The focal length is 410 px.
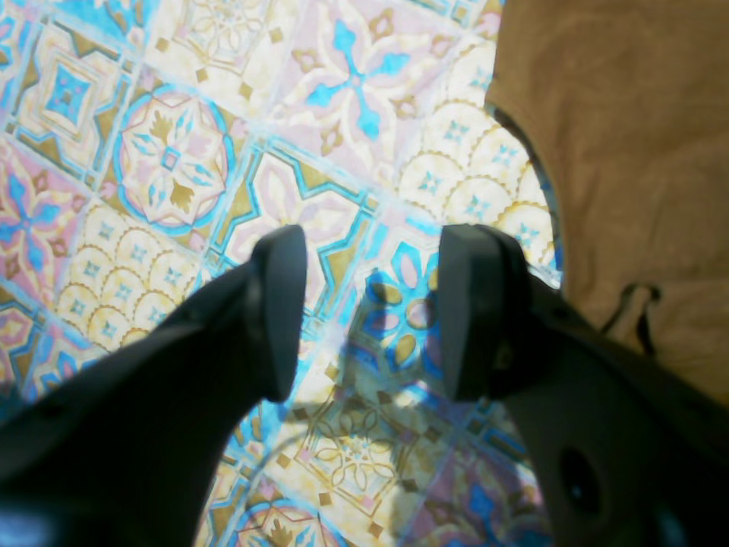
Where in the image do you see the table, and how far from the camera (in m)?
(121,151), 0.272 m

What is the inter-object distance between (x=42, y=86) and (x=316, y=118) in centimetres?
19.9

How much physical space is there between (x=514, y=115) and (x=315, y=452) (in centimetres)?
21.6

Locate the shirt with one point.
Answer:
(690,189)

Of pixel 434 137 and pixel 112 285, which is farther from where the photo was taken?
pixel 112 285

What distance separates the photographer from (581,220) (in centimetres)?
19.8

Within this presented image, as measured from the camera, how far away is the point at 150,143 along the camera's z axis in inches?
10.42

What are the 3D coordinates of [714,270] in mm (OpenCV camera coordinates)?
(162, -1, 181)

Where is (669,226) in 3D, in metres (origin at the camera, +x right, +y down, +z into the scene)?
(0.144, -0.022, 0.187)

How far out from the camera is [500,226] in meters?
0.208

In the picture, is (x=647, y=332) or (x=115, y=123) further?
(x=115, y=123)

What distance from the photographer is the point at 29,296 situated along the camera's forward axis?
0.989ft

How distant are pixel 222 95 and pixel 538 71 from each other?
0.580 feet

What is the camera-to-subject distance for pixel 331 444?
0.243 meters

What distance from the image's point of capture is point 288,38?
0.770ft

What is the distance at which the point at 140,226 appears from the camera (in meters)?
0.271

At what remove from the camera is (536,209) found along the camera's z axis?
0.667ft

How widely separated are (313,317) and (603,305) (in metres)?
0.154

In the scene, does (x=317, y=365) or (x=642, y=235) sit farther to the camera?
(x=317, y=365)
